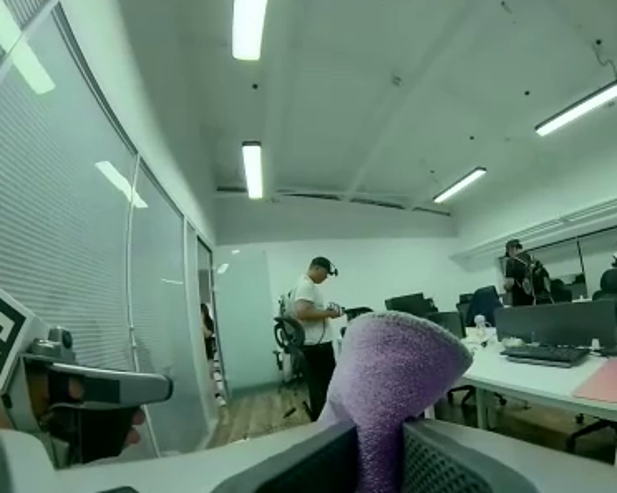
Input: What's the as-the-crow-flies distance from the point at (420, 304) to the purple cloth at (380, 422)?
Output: 2.26 m or so.
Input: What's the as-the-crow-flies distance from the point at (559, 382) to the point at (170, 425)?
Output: 2.38 m or so.
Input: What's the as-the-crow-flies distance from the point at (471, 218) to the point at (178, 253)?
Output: 5.35 m or so.
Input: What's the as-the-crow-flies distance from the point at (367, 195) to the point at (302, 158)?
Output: 1.60 m or so.
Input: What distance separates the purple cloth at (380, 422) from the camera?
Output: Approximately 0.08 m.
